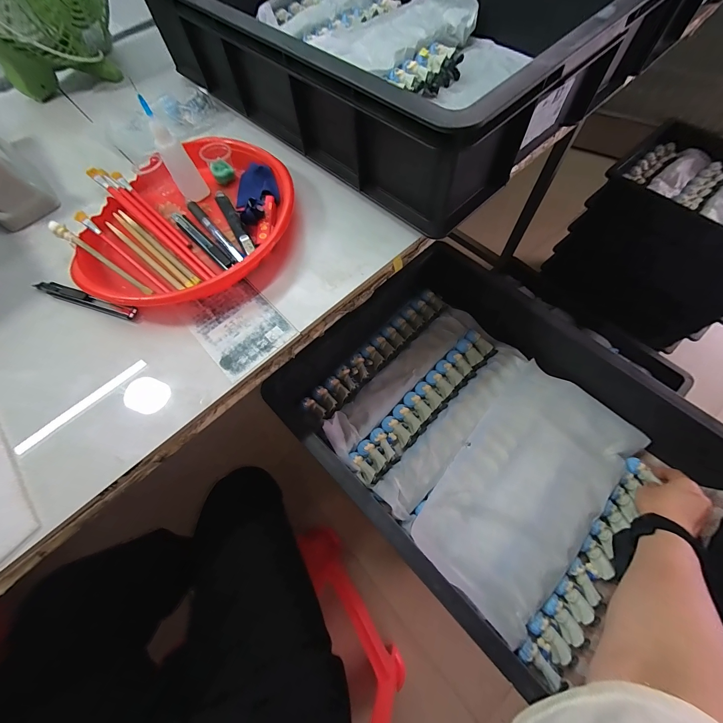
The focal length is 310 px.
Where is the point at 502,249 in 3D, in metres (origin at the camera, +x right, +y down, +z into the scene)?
(0.477, -0.380, 1.042)

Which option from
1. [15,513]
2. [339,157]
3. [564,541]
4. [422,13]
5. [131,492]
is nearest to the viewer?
[15,513]

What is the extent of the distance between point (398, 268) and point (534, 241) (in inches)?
46.20

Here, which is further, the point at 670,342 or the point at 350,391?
the point at 670,342

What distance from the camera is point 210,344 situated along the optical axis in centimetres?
31.2

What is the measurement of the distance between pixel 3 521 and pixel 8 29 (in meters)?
0.70

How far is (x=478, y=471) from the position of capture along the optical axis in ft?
1.51

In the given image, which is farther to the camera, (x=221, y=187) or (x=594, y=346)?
(x=594, y=346)

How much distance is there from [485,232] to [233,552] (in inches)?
43.40

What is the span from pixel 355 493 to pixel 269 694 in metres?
0.22

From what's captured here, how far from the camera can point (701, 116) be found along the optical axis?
126.2 cm

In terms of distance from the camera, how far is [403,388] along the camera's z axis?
1.707ft

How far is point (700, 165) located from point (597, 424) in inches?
32.30

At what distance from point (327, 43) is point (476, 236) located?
0.77 metres

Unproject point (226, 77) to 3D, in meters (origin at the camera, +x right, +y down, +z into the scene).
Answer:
(-0.193, -0.405, 0.440)

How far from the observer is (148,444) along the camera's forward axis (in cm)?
27.5

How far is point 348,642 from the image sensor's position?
0.77 meters

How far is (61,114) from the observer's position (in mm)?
527

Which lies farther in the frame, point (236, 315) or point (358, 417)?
point (358, 417)

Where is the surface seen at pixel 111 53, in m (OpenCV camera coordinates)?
(-0.457, -0.562, 0.562)

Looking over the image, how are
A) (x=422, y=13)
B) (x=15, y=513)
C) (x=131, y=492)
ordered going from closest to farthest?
(x=15, y=513) → (x=422, y=13) → (x=131, y=492)

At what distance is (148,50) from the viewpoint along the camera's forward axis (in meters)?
0.58

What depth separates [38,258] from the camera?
1.274 ft
